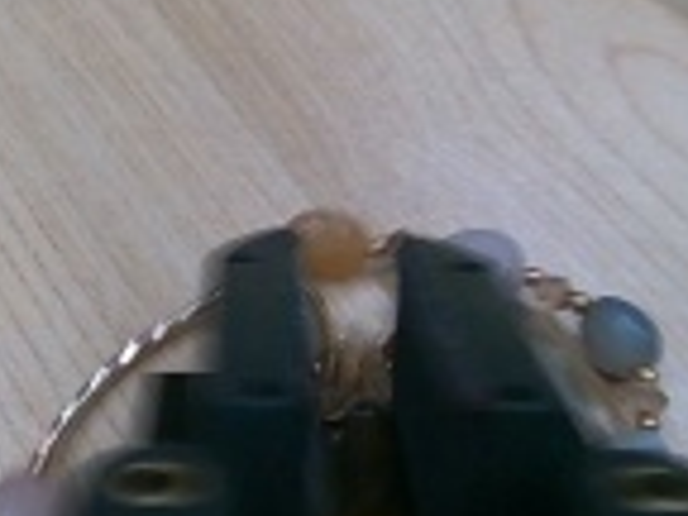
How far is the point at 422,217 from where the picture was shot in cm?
12.5

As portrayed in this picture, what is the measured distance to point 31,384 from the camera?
0.112 m

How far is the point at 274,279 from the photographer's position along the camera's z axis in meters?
0.092

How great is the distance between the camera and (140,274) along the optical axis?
120mm

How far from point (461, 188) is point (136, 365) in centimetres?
4.4

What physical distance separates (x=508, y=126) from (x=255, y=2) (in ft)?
0.127

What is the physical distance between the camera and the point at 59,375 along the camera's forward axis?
113mm

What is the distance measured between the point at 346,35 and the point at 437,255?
5.3 cm

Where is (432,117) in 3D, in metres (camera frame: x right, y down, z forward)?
(0.011, -0.018, 0.133)

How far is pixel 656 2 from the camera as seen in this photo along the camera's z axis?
144 mm

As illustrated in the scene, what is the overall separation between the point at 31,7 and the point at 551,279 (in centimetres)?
7.9

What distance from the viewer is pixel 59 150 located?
0.129m

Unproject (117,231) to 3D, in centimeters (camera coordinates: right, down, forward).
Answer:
(-2.7, -0.3, 12.3)

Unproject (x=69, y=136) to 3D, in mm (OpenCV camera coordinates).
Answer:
(-35, -15, 130)

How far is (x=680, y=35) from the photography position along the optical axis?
5.55 inches

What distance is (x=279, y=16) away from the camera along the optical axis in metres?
0.141
